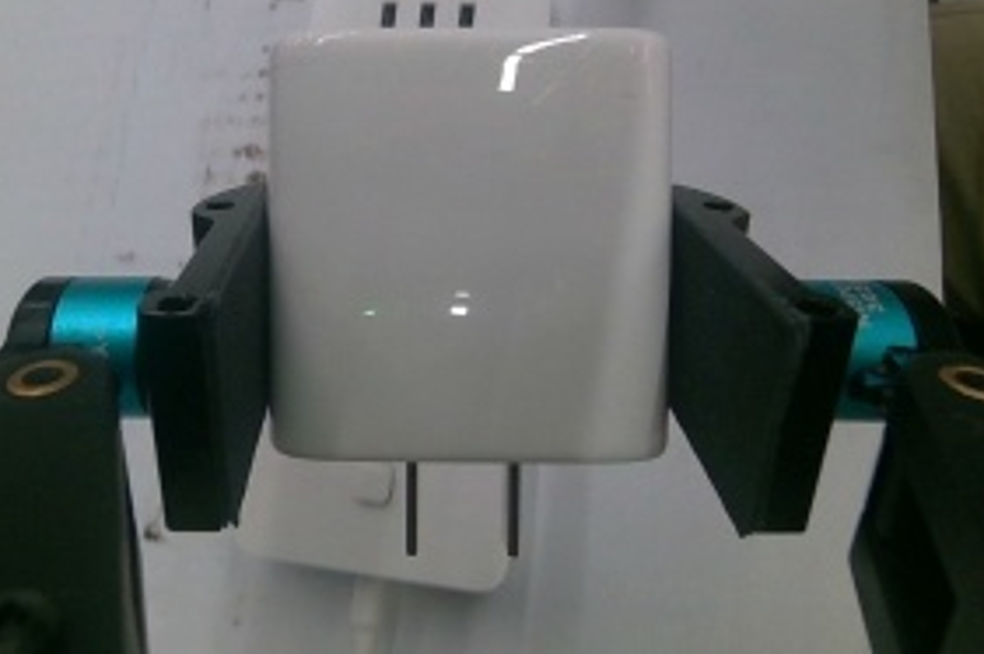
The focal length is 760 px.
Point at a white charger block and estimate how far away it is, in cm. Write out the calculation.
Location: (470, 145)
Opposite edges: (470, 33), (470, 459)
Span in the image = 459 − 33 = 426 px
Actual span ≈ 5.1 cm
Depth = focal length × actual span ÷ span in the image = 760 × 5.1 ÷ 426 = 9.1 cm
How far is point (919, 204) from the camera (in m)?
0.25
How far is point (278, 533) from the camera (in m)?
0.23
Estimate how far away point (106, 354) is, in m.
0.07
